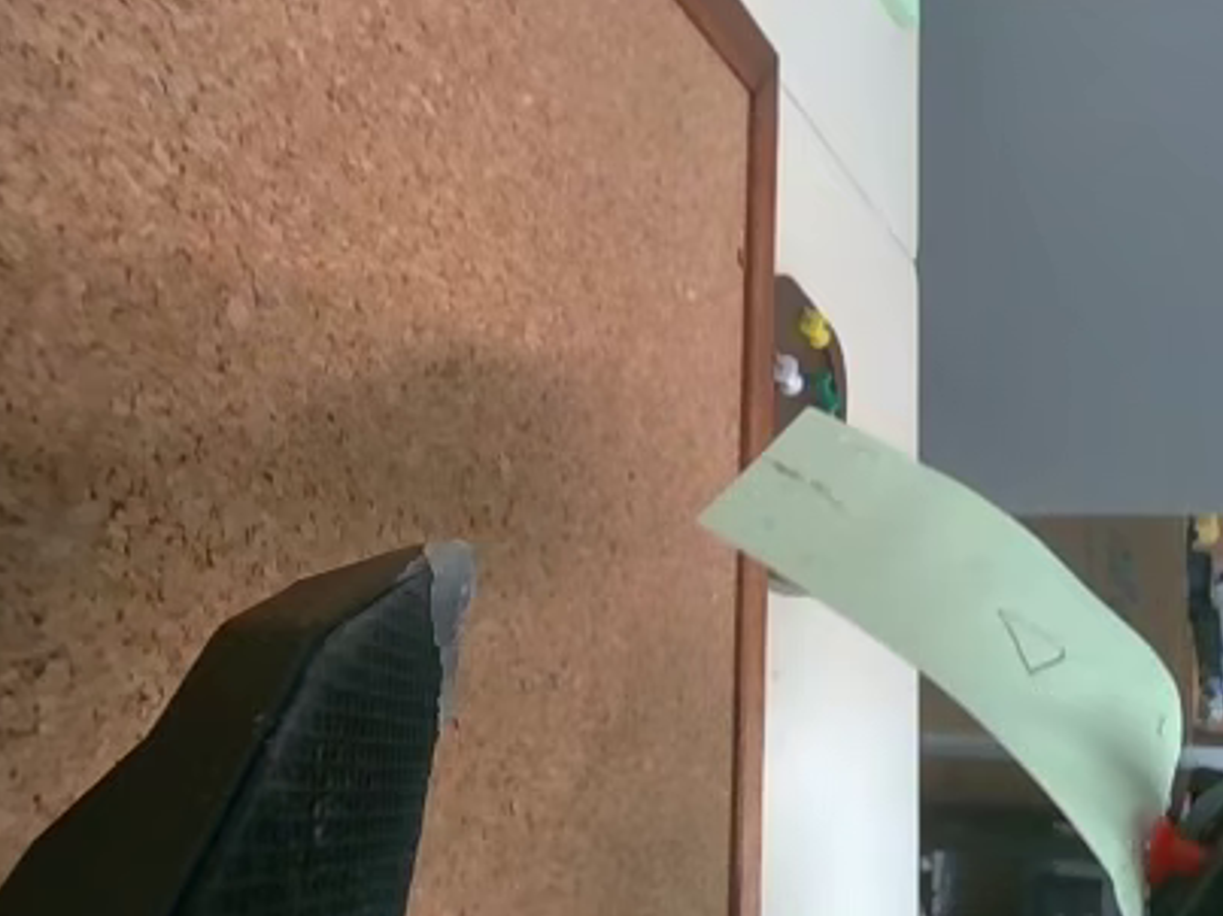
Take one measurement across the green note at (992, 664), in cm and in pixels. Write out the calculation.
Physical span ~ 6.6 cm
Opposite edges: (792, 420), (1142, 847)
Apparent span = sqrt((1142 - 792)**2 + (847 - 420)**2) = 552 px
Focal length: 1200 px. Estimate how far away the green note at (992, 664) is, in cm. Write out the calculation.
Depth = focal length * physical span / apparent span = 1200 * 6.6 / 552 = 14.3 cm
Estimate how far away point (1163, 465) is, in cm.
70.2
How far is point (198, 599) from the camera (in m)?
0.126
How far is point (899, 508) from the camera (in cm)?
14.9
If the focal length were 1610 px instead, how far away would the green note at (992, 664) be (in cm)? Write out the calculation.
Depth = focal length * physical span / apparent span = 1610 * 6.6 / 552 = 19.2 cm
